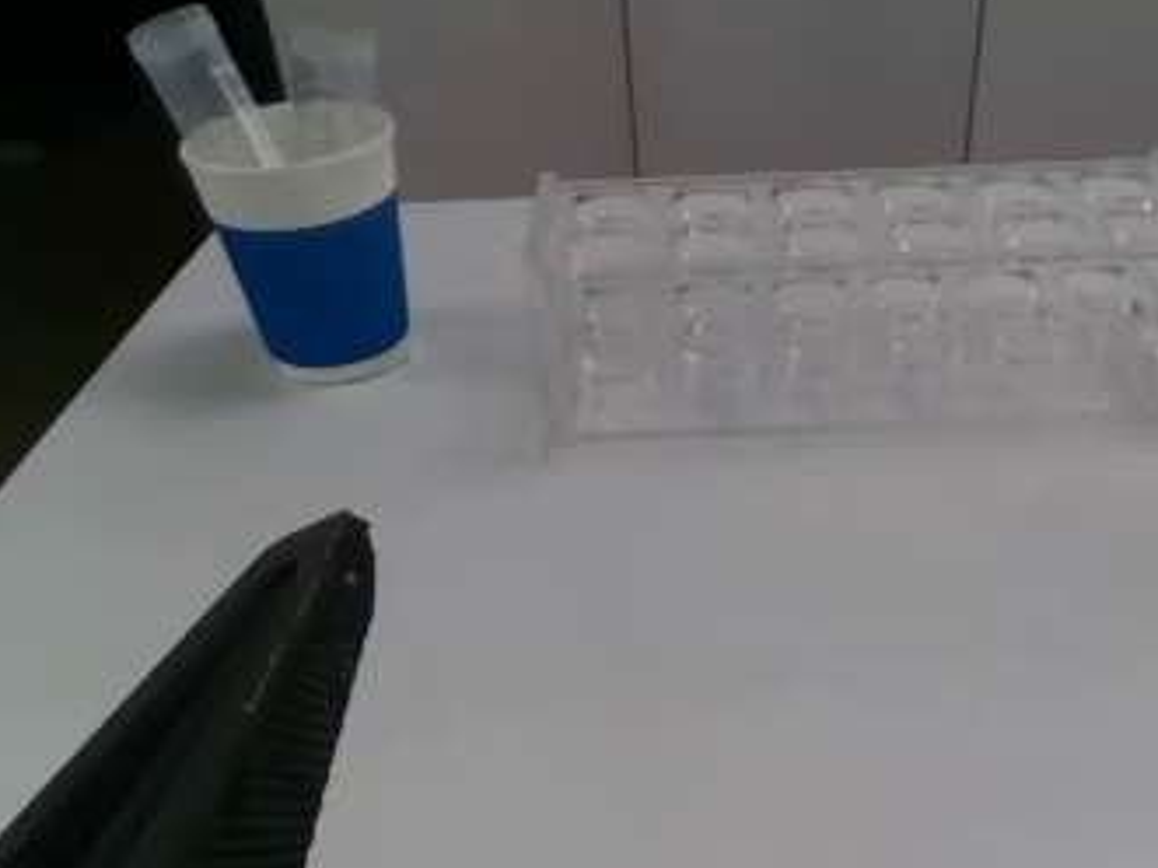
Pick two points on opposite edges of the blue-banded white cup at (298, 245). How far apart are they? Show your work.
Physical span ≈ 6.4 cm
Endpoints: (225, 251), (400, 237)
Span in the image = √((400 − 225)² + (251 − 237)²) = 176 px
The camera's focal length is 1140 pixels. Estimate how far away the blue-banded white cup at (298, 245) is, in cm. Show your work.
Distance from the camera = focal length × physical span / span in the image = 1140 × 6.4 / 176 = 41.5 cm
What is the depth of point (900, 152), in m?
1.353
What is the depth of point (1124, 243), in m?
0.374
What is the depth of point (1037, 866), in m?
0.271
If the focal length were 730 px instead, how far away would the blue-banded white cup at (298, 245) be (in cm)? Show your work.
Distance from the camera = focal length × physical span / span in the image = 730 × 6.4 / 176 = 26.5 cm
